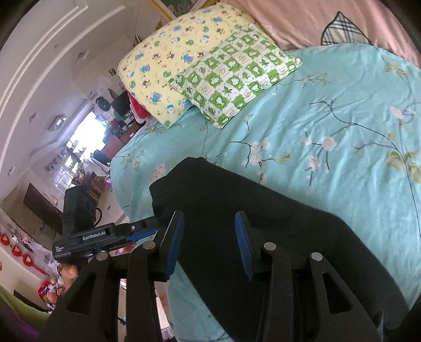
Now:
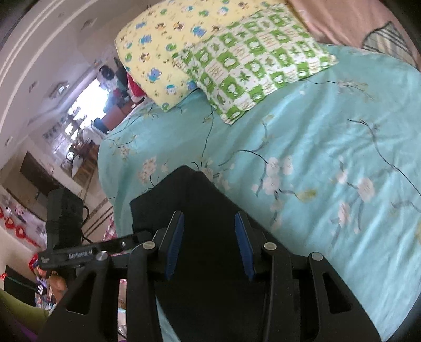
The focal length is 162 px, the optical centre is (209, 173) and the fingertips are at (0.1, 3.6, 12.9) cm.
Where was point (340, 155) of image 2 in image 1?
[305, 127]
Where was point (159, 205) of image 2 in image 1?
[173, 185]
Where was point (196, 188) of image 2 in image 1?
[201, 169]
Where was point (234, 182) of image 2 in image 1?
[228, 163]
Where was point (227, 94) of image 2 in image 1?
[216, 106]
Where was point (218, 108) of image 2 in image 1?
[211, 118]
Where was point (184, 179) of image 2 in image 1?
[190, 165]
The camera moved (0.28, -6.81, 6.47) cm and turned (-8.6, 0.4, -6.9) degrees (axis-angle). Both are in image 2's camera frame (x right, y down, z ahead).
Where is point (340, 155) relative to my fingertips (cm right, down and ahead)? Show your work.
Same point in image 1: (305, 127)
Lens distortion: significant, but it mostly cancels in the depth
With the camera's turn undone = (305, 127) rotated by (8.6, -0.4, 6.9) degrees = (315, 112)
Disparity in y = 112 - 155 = -43 px
Pixels from centre = 112 - 173 = -61 px
Depth = (focal length · move down - pixels from centre · move ahead) / disparity = (162 · (-6.81) - (-61) · 6.47) / (-43) = (-1103.22 - (-394.67)) / (-43) = -708.55 / (-43) = 16.5 cm
Right of the camera ≈ 17.8 cm
Down from the camera ≈ -2.5 cm
Offset = (right, down, depth) - fingertips = (17.8, -2.5, 16.5) - (0.1, 3.6, 12.9) = (17.7, -6.1, 3.6) cm
Between the fingers? no
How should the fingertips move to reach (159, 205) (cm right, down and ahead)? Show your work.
Same point in image 1: (173, 185)
Lens distortion: small
With the camera's turn undone = (173, 185) rotated by (8.6, -0.4, 6.9) degrees = (172, 156)
Disparity in y = 156 - 205 = -49 px
Pixels from centre = 156 - 173 = -17 px
Depth = (focal length · move down - pixels from centre · move ahead) / disparity = (162 · (-6.81) - (-17) · 6.47) / (-49) = (-1103.22 - (-109.99)) / (-49) = -993.23 / (-49) = 20.3 cm
Right of the camera ≈ -6.6 cm
Down from the camera ≈ 4.2 cm
Offset = (right, down, depth) - fingertips = (-6.6, 4.2, 20.3) - (0.1, 3.6, 12.9) = (-6.7, 0.6, 7.4) cm
Between the fingers? no
